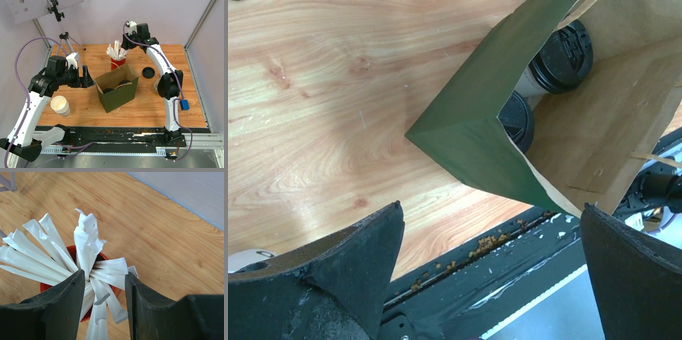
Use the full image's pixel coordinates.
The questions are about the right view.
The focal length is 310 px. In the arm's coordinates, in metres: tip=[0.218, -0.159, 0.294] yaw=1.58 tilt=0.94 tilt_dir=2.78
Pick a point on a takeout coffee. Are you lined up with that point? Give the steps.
Takeout coffee: at (560, 46)
Spot straight below the gripper: (395, 177)
Offset right in the image ≈ 0.151 m
Offset up in the image ≈ 0.150 m
Image right, in the arm's axes = (cos(yaw), sin(yaw)) = (cos(1.58), sin(1.58)) = (-0.009, 1.000)
Image up, in the arm's axes = (-sin(yaw), cos(yaw)) = (-1.000, -0.009)
Move = offset right * image right + offset up * image up = 0.151 * (-0.009, 1.000) + 0.150 * (-1.000, -0.009) = (-0.151, 0.150) m
Goal = tip + move = (0.218, -0.159) + (-0.151, 0.150) = (0.067, -0.009) m
Length of the move = sqrt((-0.151)^2 + 0.150^2) = 0.213 m
Lined up (within 0.02 m)? 0.213 >= 0.02, so no
